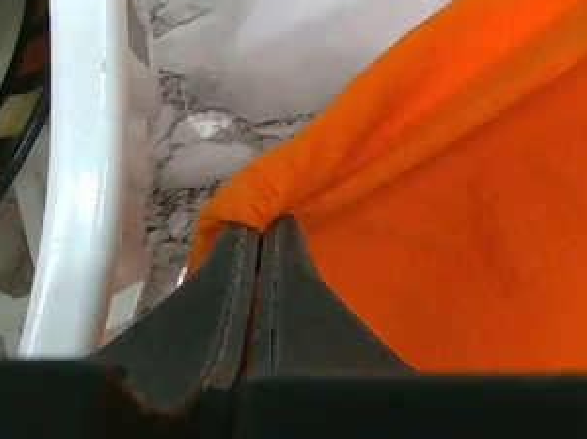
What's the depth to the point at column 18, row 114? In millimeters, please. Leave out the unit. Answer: 177
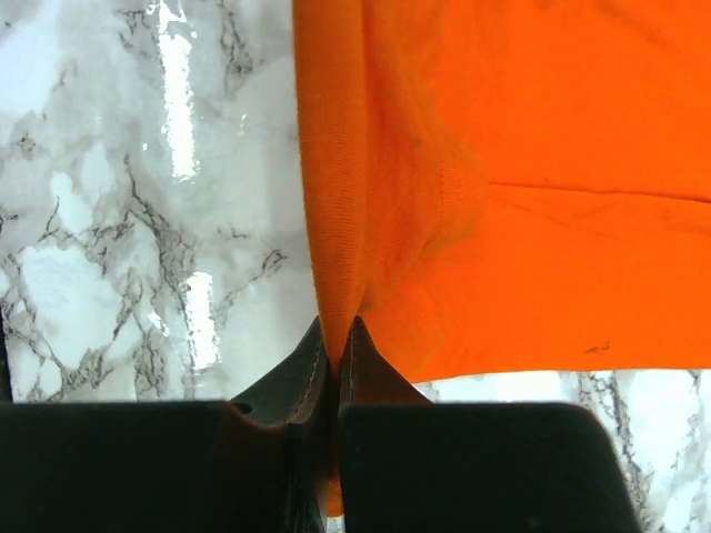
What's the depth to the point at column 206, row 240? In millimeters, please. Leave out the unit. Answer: 202
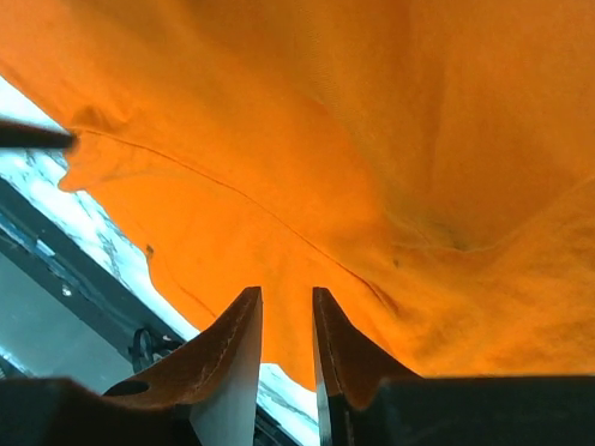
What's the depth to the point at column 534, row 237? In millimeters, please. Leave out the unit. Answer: 146
